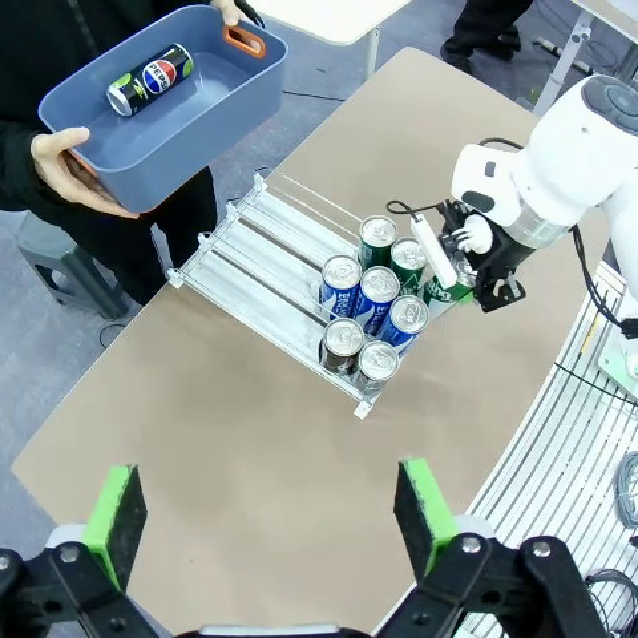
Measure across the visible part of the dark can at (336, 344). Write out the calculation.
Actual size ≈ 4.9 cm
Endpoints: (322, 340), (359, 351)
Size in the image = √((359 − 322)² + (351 − 340)²) = 39 px
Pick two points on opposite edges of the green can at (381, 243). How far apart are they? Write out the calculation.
Actual size ≈ 4.5 cm
Endpoints: (360, 243), (394, 243)
Size in the image = 394 − 360 = 34 px
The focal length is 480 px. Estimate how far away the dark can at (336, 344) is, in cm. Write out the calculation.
Depth = focal length × actual size ÷ size in the image = 480 × 4.9 ÷ 39 = 60.3 cm
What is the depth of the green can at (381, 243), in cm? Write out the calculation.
Depth = focal length × actual size ÷ size in the image = 480 × 4.5 ÷ 34 = 63.5 cm
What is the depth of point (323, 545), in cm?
63.1
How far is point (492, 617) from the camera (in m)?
0.673
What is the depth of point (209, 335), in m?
0.743
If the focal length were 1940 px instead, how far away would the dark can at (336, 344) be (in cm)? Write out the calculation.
Depth = focal length × actual size ÷ size in the image = 1940 × 4.9 ÷ 39 = 243.7 cm
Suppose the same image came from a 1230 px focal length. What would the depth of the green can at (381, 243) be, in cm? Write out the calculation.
Depth = focal length × actual size ÷ size in the image = 1230 × 4.5 ÷ 34 = 162.8 cm
